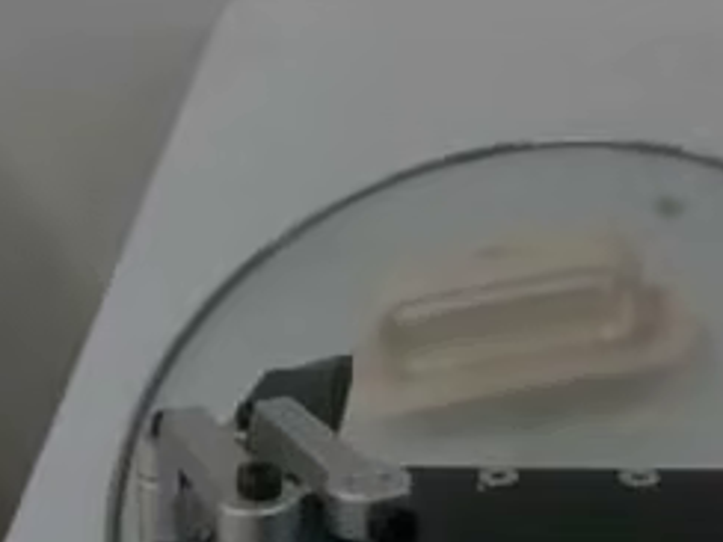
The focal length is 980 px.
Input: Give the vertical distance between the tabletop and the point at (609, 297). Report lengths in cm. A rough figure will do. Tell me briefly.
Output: Its height is 5 centimetres.
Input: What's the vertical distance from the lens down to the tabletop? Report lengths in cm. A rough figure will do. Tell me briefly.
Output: The camera is at 26 centimetres.
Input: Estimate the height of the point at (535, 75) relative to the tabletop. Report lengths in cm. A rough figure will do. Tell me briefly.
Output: It's 0 centimetres up.
